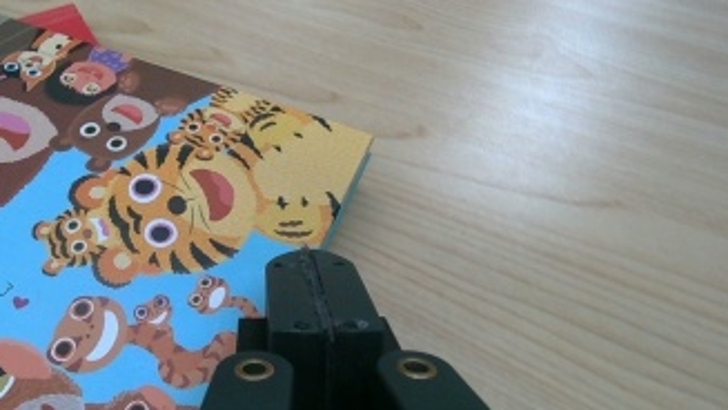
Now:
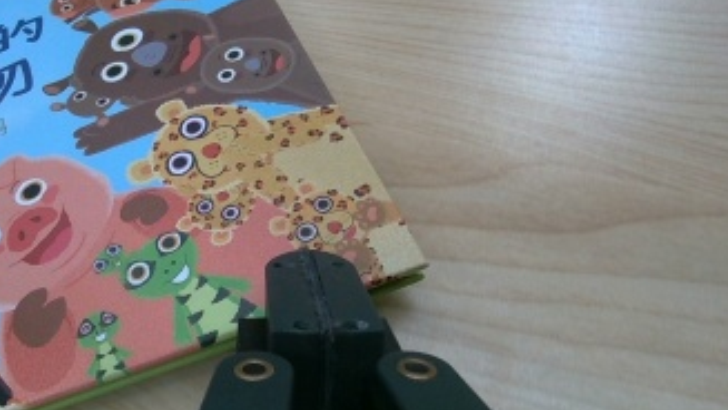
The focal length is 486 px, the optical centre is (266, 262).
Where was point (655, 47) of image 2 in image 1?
[720, 348]
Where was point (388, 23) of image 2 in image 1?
[404, 232]
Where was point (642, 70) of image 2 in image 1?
[706, 380]
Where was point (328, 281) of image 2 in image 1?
on the gripper
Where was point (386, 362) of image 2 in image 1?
on the gripper
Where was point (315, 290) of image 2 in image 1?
on the gripper
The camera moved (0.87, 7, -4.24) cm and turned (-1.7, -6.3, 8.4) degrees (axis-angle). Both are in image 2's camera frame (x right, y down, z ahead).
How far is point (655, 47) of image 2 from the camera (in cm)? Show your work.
Match in image 1: (720, 348)
Lens distortion: small
With the camera's turn undone = (720, 348) rotated by (1.7, 6.3, -8.4) degrees = (838, 264)
Disparity in y = 264 - 47 = 217 px
Pixels from centre = 264 - 262 = 2 px
Depth = (focal length × move down - pixels from centre × move ahead) / disparity = (486 × 7 - 2 × (-4.24)) / 217 = (3402 - (-8.48)) / 217 = 3410.48 / 217 = 15.7 cm
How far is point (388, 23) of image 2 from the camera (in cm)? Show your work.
Match in image 1: (404, 232)
Lens distortion: small
With the camera's turn undone = (404, 232) rotated by (1.7, 6.3, -8.4) degrees = (457, 191)
Disparity in y = 191 - 23 = 168 px
Pixels from centre = 191 - 262 = -71 px
Depth = (focal length × move down - pixels from centre × move ahead) / disparity = (486 × 7 - (-71) × (-4.24)) / 168 = (3402 - 301.04) / 168 = 3100.96 / 168 = 18.5 cm
